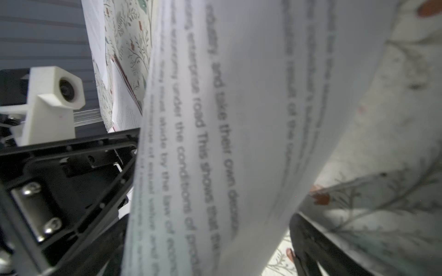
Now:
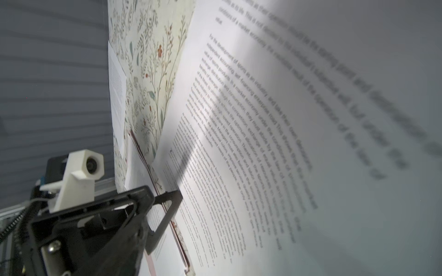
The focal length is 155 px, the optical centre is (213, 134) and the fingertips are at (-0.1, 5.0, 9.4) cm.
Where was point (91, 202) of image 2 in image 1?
[74, 138]
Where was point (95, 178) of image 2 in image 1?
[74, 107]
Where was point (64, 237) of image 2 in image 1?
[43, 178]
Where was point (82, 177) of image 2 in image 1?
[55, 104]
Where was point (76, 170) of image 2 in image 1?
[45, 92]
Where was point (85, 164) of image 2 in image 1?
[58, 87]
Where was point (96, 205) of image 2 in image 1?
[83, 143]
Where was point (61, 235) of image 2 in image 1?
[39, 176]
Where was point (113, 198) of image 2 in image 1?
[105, 137]
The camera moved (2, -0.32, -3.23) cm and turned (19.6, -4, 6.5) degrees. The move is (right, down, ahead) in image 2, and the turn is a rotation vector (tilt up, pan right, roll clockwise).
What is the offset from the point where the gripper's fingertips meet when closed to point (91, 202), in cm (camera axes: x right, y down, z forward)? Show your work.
In image 1: (74, 138)
Lens distortion: small, but non-square pixels can throw off triangulation
Estimated depth ≈ 11.9 cm
Right of the camera ≈ -9.4 cm
Down from the camera ≈ 4.9 cm
From the fingertips = (right, down, depth) - fingertips = (-9.4, 4.9, 11.9) - (-0.1, 5.0, 9.4) = (-9.3, -0.1, 2.5) cm
If I closed now, would that point be between the fingertips? no
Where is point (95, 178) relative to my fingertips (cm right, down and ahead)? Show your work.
In image 1: (74, 107)
Lens distortion: small
With the camera's turn undone = (74, 107) rotated by (-19.6, 4, -6.5) degrees = (91, 175)
Disparity in x = 91 - 95 = -4 px, too small to triangulate
Estimated depth ≈ 18.8 cm
Right of the camera ≈ -14.3 cm
Down from the camera ≈ 4.9 cm
From the fingertips = (right, down, depth) - fingertips = (-14.3, 4.9, 18.8) - (-0.1, 5.0, 9.4) = (-14.2, -0.1, 9.4) cm
If I closed now, would that point be between the fingertips? no
